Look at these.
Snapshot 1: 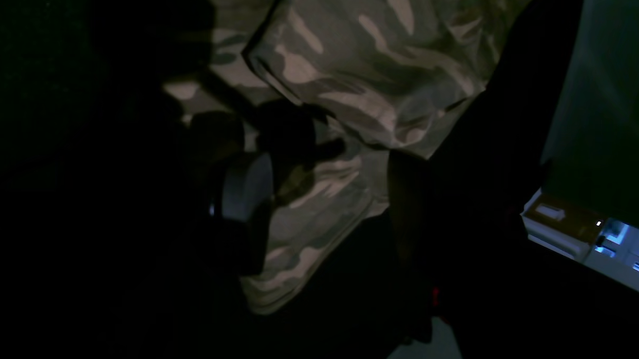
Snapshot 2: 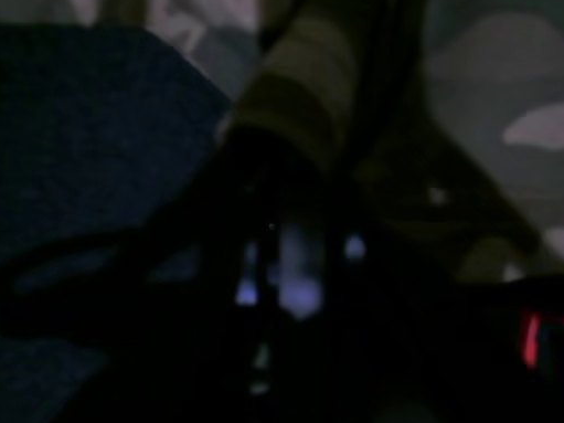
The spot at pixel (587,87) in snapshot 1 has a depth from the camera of 0.523 meters.
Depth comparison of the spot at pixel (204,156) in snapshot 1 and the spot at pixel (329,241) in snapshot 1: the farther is the spot at pixel (329,241) in snapshot 1.
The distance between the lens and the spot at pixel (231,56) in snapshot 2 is 0.159 meters.
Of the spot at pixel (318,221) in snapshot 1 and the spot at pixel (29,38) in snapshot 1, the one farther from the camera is the spot at pixel (318,221) in snapshot 1.
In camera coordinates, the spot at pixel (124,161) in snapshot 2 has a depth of 0.169 meters.
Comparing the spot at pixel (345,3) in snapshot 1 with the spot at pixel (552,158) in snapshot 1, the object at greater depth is the spot at pixel (552,158) in snapshot 1.
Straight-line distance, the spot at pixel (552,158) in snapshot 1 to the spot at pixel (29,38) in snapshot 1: 0.807 meters.
